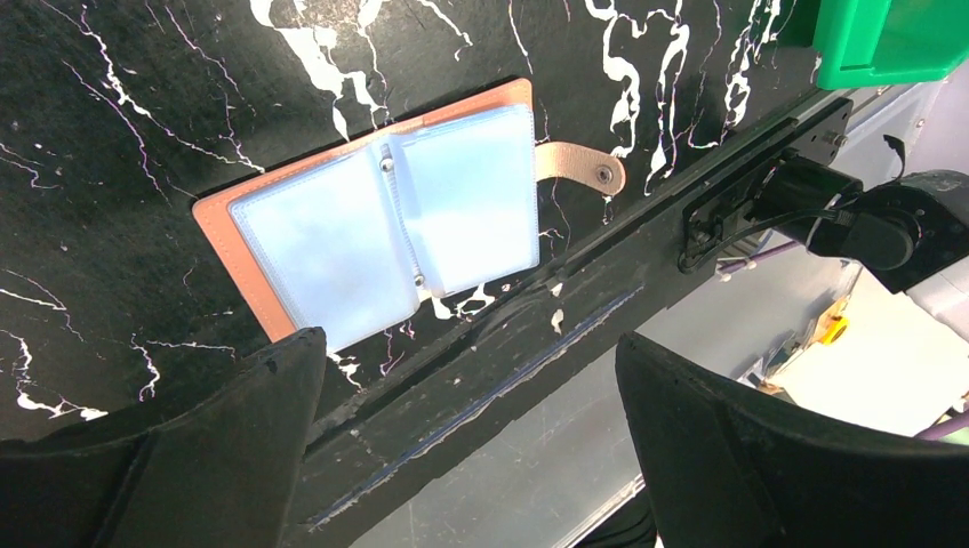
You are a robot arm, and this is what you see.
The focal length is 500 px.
**What is the Euclidean distance from the gripper fingertips to the green bin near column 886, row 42 in metres?**
Approximately 0.388 m

